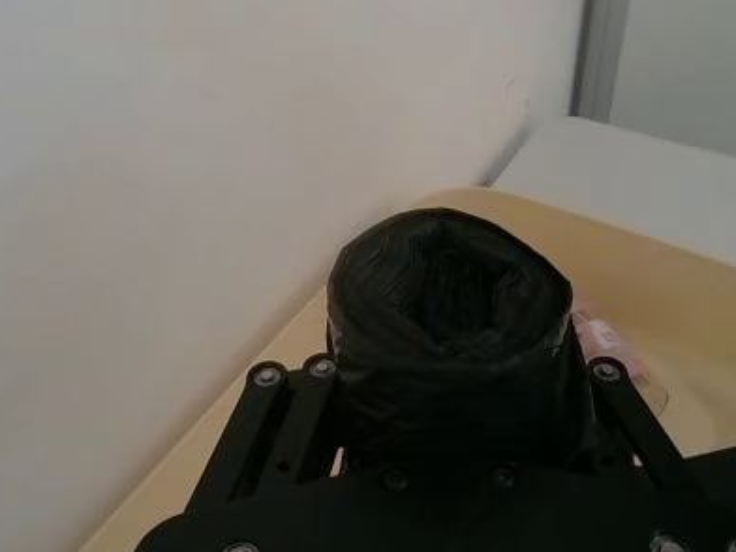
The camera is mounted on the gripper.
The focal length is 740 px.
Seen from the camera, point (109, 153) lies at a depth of 24 cm.
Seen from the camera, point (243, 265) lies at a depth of 33 cm.
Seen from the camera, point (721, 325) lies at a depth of 39 cm.
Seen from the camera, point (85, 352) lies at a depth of 26 cm.
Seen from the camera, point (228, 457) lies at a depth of 14 cm.
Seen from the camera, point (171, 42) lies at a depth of 24 cm.
